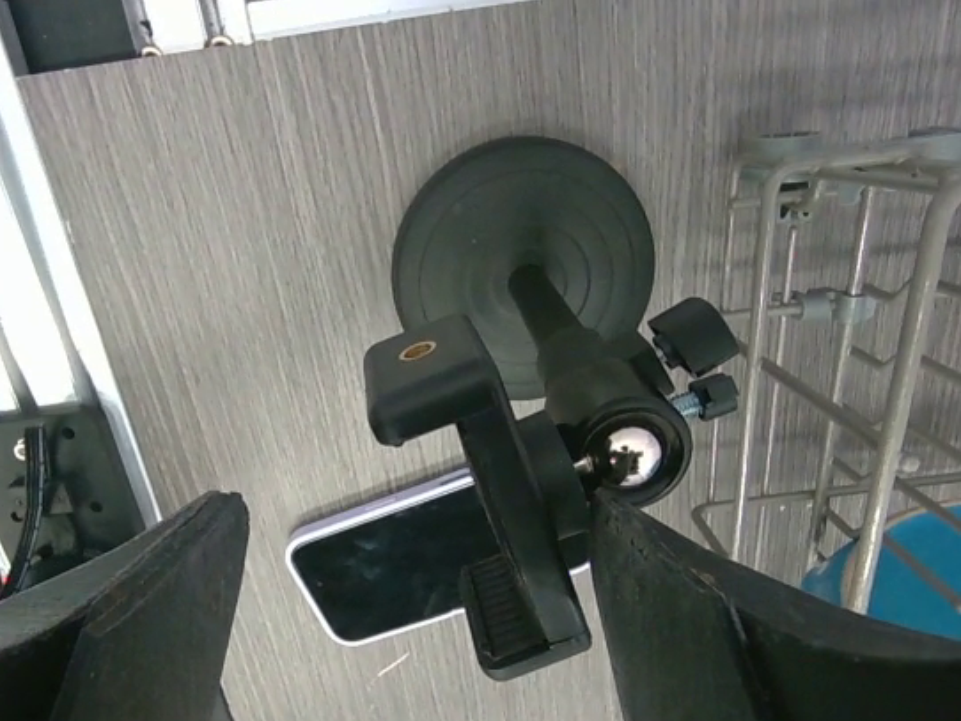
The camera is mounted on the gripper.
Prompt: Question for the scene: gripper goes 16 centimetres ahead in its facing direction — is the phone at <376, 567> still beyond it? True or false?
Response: False

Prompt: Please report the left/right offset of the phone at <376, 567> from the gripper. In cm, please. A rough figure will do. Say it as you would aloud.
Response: Left two centimetres

